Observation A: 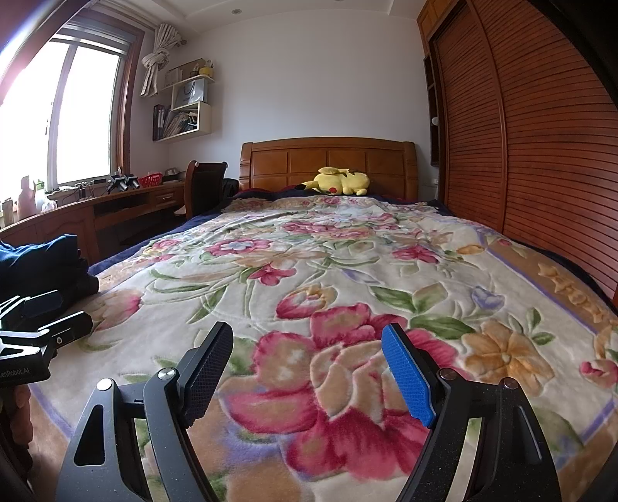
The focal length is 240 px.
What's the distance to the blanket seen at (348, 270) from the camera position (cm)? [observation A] 51.6
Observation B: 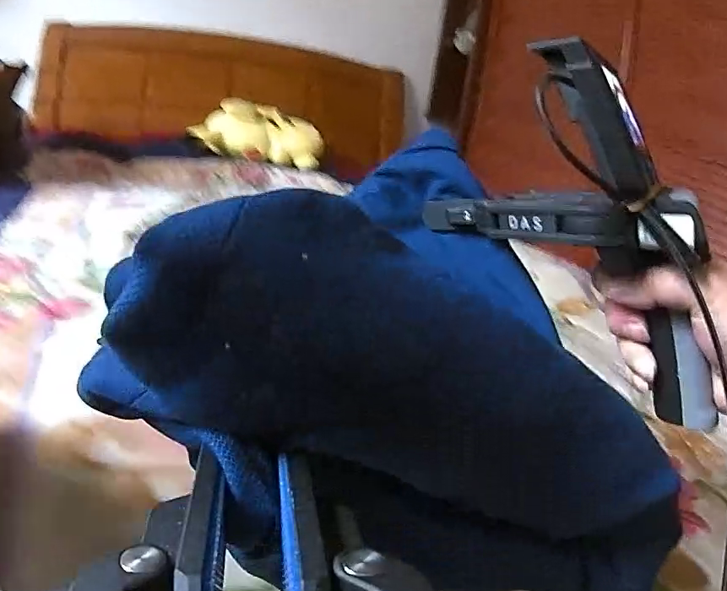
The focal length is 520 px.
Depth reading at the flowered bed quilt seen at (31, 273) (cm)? 61.1
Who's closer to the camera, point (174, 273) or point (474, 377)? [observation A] point (474, 377)
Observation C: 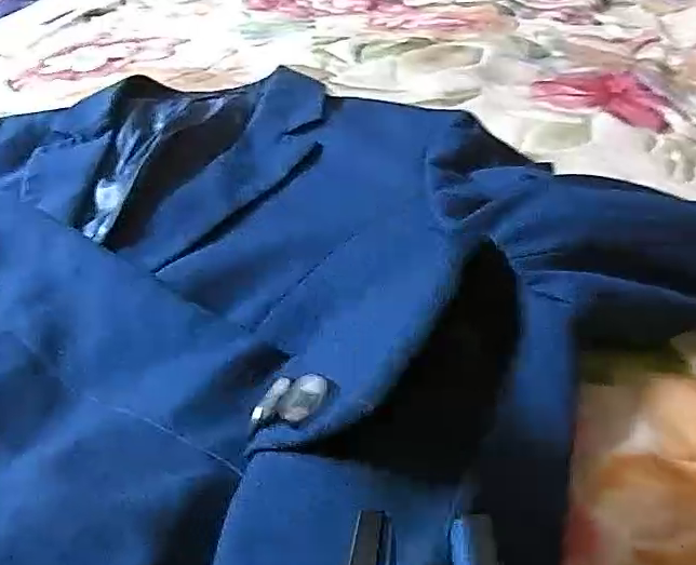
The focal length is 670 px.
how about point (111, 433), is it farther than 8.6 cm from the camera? Yes
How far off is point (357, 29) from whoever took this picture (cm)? 70.0
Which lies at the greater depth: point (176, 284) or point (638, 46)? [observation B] point (638, 46)
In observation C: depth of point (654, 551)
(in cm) 18.3
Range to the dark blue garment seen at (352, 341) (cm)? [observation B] 11.8
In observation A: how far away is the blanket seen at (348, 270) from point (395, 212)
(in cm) 90.9
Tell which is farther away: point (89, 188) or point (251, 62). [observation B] point (251, 62)
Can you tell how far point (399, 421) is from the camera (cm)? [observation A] 17.1
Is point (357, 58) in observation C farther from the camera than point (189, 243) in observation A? No
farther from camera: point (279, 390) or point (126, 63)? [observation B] point (126, 63)
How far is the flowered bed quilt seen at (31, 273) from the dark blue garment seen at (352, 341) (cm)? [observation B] 66.6
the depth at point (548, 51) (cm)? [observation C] 64.4
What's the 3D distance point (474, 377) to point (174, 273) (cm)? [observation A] 60.6
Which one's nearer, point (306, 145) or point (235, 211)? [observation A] point (235, 211)
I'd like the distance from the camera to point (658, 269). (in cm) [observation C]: 26.2
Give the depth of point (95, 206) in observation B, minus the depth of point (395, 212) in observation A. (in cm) -26.8
